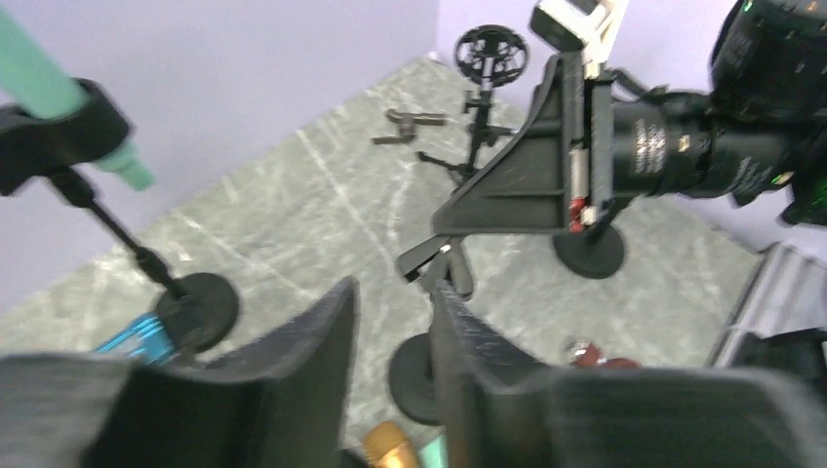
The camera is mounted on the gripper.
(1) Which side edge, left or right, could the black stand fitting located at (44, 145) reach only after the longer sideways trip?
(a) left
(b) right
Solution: b
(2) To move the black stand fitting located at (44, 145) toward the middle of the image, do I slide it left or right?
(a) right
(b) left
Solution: a
